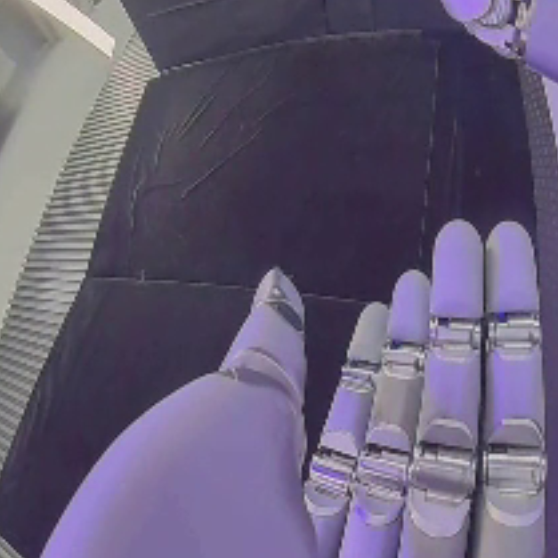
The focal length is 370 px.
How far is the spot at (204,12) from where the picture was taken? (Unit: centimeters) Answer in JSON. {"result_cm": 123.6}
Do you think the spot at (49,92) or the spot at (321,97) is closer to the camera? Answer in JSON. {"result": "spot at (321,97)"}
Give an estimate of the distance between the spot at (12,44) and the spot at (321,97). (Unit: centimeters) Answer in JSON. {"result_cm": 206.5}
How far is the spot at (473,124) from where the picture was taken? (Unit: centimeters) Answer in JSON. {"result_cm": 84.7}
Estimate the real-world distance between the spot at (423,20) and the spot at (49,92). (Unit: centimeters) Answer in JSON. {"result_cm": 182.3}
